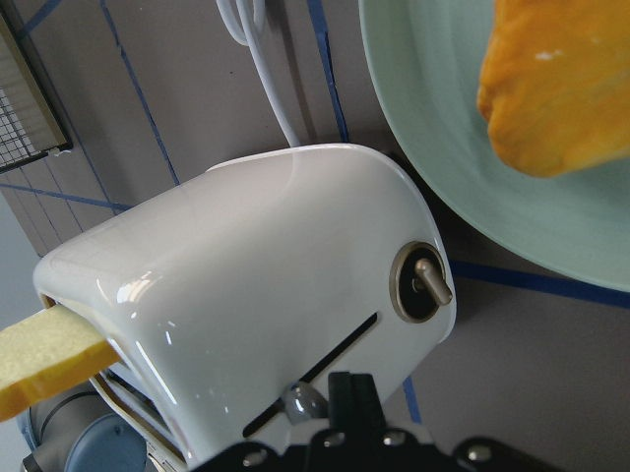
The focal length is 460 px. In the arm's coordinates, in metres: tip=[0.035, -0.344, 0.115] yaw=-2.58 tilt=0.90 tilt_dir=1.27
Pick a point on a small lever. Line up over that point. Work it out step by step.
Small lever: at (296, 399)
Where the gripper would land: (501, 250)
Offset right in the picture: about -0.016 m
Offset up in the picture: about -0.001 m
Picture right, in the arm's axes = (cos(yaw), sin(yaw)) = (cos(-2.58), sin(-2.58)) = (-0.846, -0.533)
Picture up, in the arm's axes = (-sin(yaw), cos(yaw)) = (0.533, -0.846)
Move = offset right * picture right + offset up * picture up = -0.016 * (-0.846, -0.533) + (-0.001) * (0.533, -0.846) = (0.013, 0.009) m
New position = tip + move = (0.035, -0.344) + (0.013, 0.009) = (0.048, -0.335) m
Length of the move = sqrt(0.013^2 + 0.009^2) = 0.016 m
Lined up already (within 0.02 m)? 0.016 < 0.02, so yes
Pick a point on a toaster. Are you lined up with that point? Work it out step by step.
Toaster: at (245, 284)
Where the gripper would land: (501, 250)
Offset right in the picture: about -0.050 m
Offset up in the picture: about 0.027 m (measured parallel to the ground, though from here the point appears below the landing spot)
Picture right, in the arm's axes = (cos(yaw), sin(yaw)) = (cos(-2.58), sin(-2.58)) = (-0.846, -0.533)
Picture up, in the arm's axes = (-sin(yaw), cos(yaw)) = (0.533, -0.846)
Move = offset right * picture right + offset up * picture up = -0.050 * (-0.846, -0.533) + 0.027 * (0.533, -0.846) = (0.057, 0.004) m
New position = tip + move = (0.035, -0.344) + (0.057, 0.004) = (0.092, -0.340) m
Length of the move = sqrt(0.057^2 + 0.004^2) = 0.057 m
Lined up (within 0.02 m)? 0.057 >= 0.02, so no
